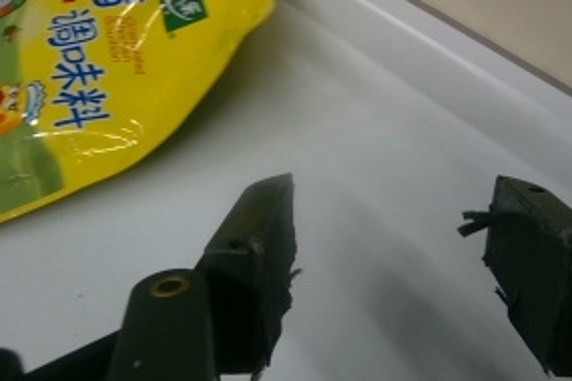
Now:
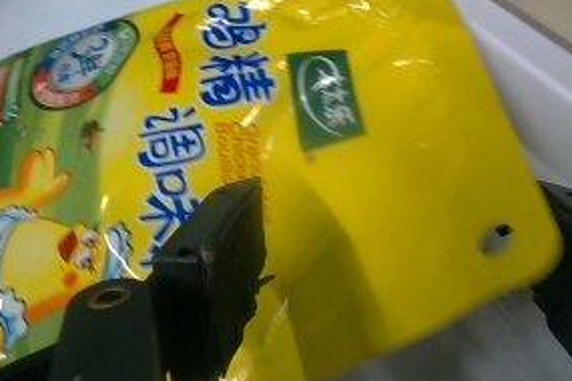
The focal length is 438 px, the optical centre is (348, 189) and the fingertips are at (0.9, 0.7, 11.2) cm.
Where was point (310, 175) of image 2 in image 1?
[172, 46]
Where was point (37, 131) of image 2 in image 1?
out of view
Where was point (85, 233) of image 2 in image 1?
[10, 89]
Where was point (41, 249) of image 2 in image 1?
out of view
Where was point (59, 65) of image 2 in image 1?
out of view
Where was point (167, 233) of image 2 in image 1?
[72, 84]
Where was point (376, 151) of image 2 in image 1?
[215, 27]
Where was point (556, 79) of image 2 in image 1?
out of view
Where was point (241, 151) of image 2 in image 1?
[123, 33]
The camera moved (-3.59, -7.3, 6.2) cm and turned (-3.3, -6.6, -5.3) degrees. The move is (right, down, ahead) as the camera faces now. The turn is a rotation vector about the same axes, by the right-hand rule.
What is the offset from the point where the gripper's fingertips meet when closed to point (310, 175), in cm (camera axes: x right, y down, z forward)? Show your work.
Match in image 1: (172, 46)
Lens distortion: small
With the camera's turn undone = (172, 46) rotated by (3.3, 6.6, 5.3) degrees = (240, 10)
Parallax in y = 10 - 175 = -165 px
Pixels from centre = 10 - 189 = -179 px
Depth = (focal length × move down - pixels from centre × move ahead) / parallax = (438 × (-7.3) - (-179) × 6.2) / (-165) = (-3197.4 - (-1109.8)) / (-165) = -2087.6 / (-165) = 12.7 cm
Right of the camera = (x - centre x) × depth / focal length = (310 - 348) × 12.7 / 438 = -1.1 cm
Down from the camera = (y - centre y) × depth / focal length = (175 - 189) × 12.7 / 438 = -0.4 cm
Offset = (right, down, depth) - fingertips = (-1.1, -0.4, 12.7) - (0.9, 0.7, 11.2) = (-2.0, -1.1, 1.5) cm
Is that point where the fingertips would close? no
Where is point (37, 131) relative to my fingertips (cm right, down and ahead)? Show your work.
Match in image 1: out of view, so can't triangulate
Estimated depth ≈ 14.0 cm
Right of the camera ≈ -10.1 cm
Down from the camera ≈ -1.9 cm
Offset = (right, down, depth) - fingertips = (-10.1, -1.9, 14.0) - (0.9, 0.7, 11.2) = (-11.0, -2.6, 2.8) cm
Is that point where the fingertips would close? no
